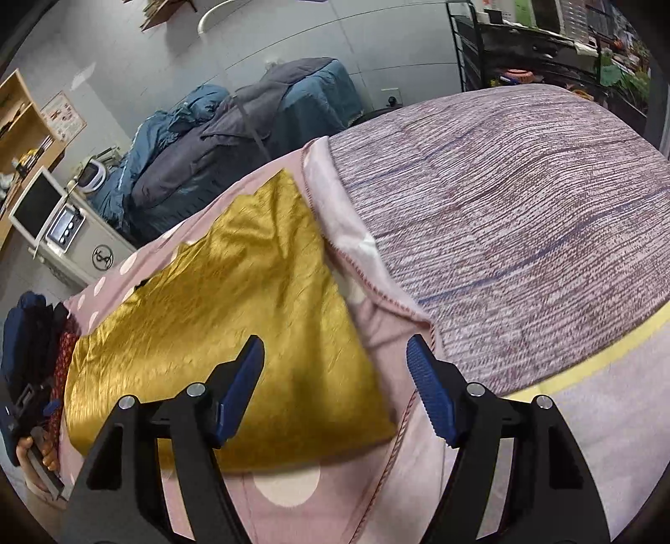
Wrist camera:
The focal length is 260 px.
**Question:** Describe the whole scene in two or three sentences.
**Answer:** A gripper with two black fingers and blue pads is held over a bed with a shiny gold pillow, a pink polka-dot cloth and a streaky grey-purple cover. Behind it, dark grey and blue bedding is piled up near a pale wall, with a wooden shelf on the left and a black rack of items at the upper right. Part of a person's hand holding a dark device shows at the lower left.

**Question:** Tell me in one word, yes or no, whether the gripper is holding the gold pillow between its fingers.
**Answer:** No

**Question:** Give me the depth of the striped grey-purple cover at pixel [523, 209]. Report lengths in centimetres.
**Answer:** 16.2 centimetres

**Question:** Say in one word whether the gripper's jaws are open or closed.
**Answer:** Open

